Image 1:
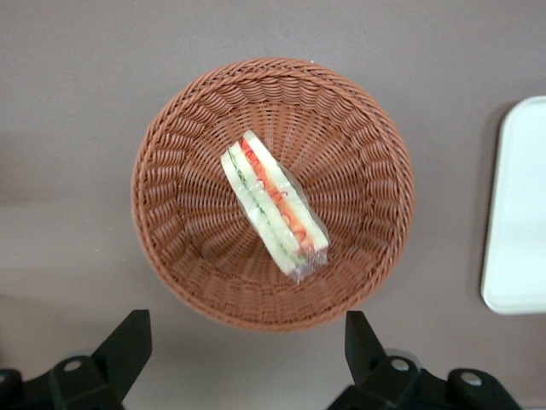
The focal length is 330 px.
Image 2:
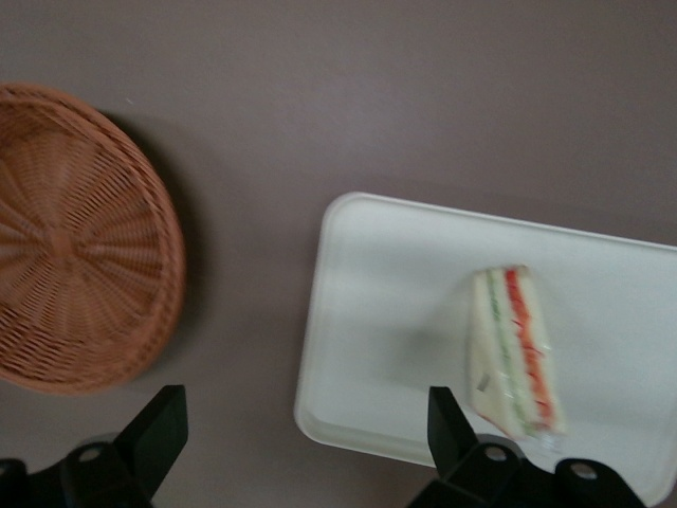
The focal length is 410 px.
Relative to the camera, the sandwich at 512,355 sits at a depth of 31.6 cm.
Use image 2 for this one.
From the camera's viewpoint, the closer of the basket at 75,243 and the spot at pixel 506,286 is the spot at pixel 506,286.
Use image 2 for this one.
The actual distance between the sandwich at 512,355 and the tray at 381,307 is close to 13.3 cm.
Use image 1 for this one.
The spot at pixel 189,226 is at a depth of 39.4 cm.
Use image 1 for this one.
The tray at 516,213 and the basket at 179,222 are 40.8 cm apart.
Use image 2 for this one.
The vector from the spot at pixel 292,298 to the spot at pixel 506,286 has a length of 20.3 cm.
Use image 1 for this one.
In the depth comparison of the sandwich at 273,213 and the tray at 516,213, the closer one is the sandwich.
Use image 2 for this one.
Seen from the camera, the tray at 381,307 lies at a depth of 40.7 cm.
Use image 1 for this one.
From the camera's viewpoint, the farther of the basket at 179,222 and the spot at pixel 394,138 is the basket at 179,222.
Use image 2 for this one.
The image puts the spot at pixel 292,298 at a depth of 41.6 cm.
